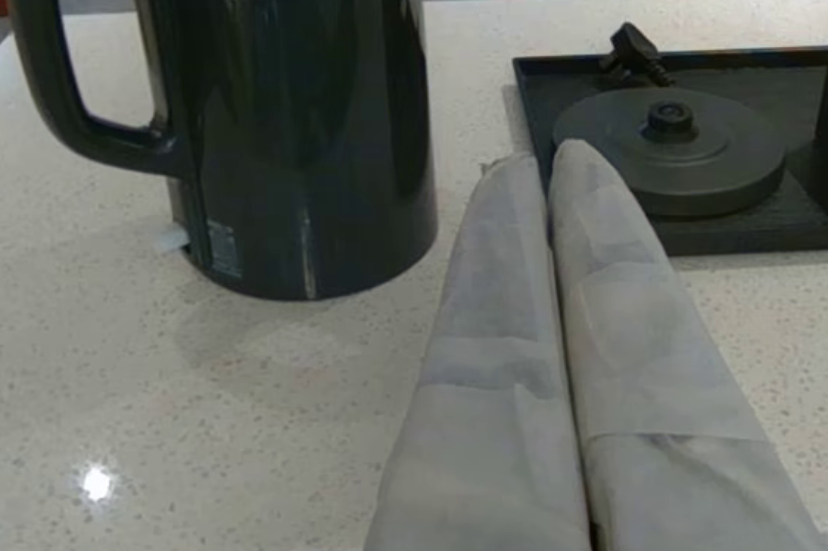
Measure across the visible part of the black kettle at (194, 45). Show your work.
Actual size ≈ 18.1 cm
Endpoints: (20, 53), (422, 36)
Apparent size = √((422 − 20)² + (53 − 36)²) = 402 px
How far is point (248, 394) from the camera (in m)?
0.443
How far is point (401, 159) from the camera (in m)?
0.491
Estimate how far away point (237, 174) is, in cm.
46.5
